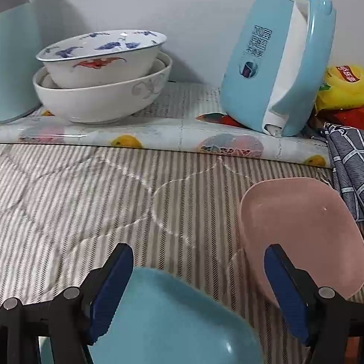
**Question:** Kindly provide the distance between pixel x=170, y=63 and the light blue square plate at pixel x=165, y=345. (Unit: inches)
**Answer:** I'd say 12.2 in.

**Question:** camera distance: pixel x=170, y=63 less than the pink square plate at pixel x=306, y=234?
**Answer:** no

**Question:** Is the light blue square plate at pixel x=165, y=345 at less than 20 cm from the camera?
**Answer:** yes

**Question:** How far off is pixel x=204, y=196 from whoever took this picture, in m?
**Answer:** Around 0.241 m.

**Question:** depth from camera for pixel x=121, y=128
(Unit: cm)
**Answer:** Roughly 26.4 cm.

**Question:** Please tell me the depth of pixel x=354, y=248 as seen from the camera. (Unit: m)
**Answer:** It's about 0.191 m away.

